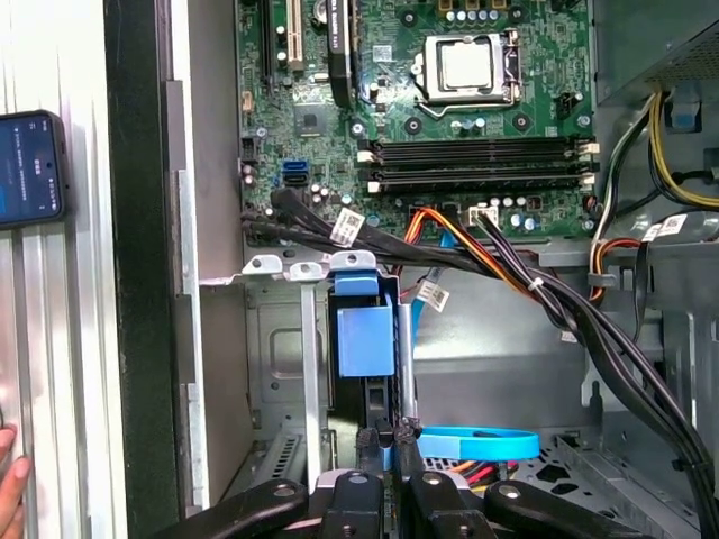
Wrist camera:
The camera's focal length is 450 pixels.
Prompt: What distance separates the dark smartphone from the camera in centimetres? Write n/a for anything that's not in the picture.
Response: 31.3 centimeters

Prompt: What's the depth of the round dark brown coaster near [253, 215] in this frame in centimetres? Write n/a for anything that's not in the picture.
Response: n/a

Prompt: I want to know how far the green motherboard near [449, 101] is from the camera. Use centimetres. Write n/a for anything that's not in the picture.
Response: 30.4 centimeters

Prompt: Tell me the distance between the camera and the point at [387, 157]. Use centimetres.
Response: 29.7 centimeters

